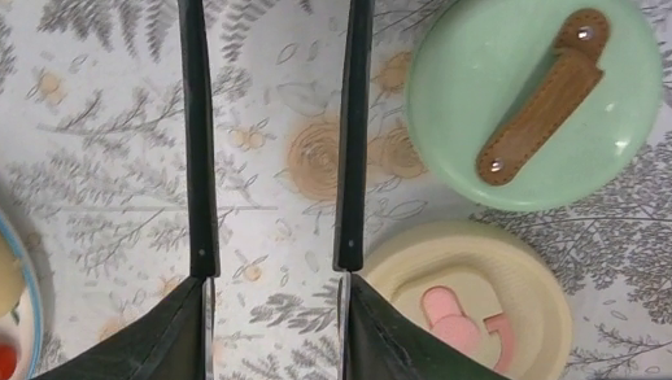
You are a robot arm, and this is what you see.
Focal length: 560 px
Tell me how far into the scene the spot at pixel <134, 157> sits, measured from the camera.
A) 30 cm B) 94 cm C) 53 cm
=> A
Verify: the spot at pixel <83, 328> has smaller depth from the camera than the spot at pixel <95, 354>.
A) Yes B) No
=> B
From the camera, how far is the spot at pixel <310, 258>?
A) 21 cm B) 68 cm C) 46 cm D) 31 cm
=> D
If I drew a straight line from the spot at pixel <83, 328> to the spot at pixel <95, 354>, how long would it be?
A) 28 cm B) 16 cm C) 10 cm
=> A
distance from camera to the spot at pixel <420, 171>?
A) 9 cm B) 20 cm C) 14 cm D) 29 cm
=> D
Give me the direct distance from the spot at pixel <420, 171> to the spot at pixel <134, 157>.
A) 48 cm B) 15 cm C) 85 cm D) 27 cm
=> B
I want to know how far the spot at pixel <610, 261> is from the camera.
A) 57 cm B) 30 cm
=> B
